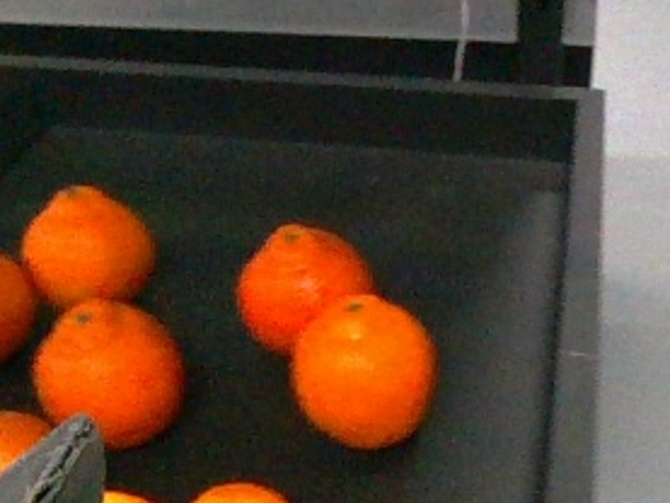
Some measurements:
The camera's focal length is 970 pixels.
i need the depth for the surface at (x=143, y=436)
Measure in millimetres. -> 625 mm
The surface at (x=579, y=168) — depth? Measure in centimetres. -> 76.4 cm
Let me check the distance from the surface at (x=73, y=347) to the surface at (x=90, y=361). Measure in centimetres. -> 1.8 cm
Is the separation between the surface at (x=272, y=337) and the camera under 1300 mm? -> yes
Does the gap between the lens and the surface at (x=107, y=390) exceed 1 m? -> no
